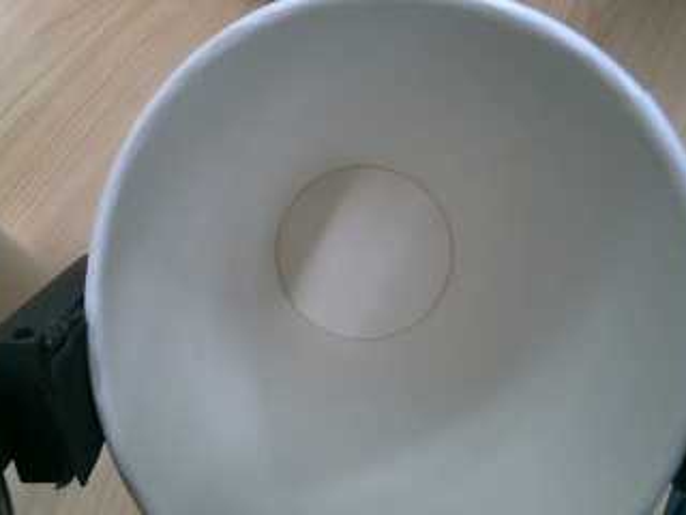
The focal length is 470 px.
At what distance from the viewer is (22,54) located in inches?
7.73

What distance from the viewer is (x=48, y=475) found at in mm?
61

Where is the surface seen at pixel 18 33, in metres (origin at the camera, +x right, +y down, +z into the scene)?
(-0.148, -0.102, 0.198)

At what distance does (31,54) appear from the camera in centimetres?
19.7

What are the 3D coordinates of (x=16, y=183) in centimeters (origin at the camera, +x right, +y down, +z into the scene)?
(-13.9, -3.2, 18.6)

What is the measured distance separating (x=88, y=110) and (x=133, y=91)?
0.022 m

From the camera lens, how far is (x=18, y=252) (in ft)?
0.410

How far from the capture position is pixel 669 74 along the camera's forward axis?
265 mm

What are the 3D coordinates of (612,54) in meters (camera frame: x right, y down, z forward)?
(0.143, -0.108, 0.260)

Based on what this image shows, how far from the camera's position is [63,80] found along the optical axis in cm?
19.8

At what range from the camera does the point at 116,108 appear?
20.0 centimetres

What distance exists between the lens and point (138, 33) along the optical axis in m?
0.209

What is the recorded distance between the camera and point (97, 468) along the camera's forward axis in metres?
0.173
